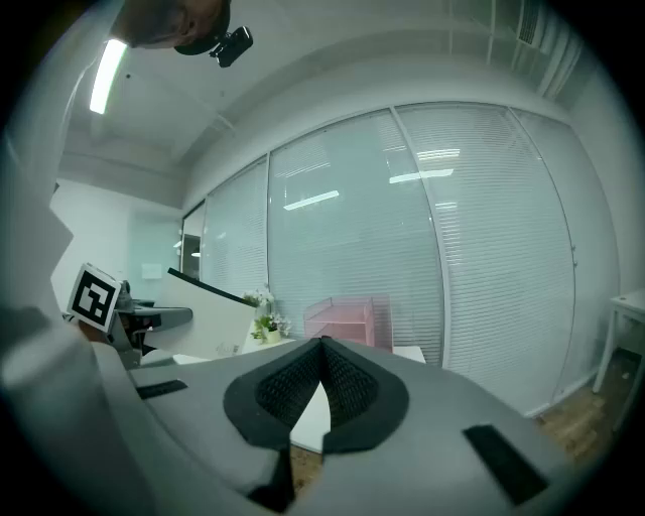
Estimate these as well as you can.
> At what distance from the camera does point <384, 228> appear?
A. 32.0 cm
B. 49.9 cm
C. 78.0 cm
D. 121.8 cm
C
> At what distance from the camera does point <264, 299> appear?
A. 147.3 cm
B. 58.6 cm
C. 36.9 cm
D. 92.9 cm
D
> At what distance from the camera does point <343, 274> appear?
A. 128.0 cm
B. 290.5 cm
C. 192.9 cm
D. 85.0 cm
D
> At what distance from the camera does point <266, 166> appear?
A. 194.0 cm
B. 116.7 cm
B
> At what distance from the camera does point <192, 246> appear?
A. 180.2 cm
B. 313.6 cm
A
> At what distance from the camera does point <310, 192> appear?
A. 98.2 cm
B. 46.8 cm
A
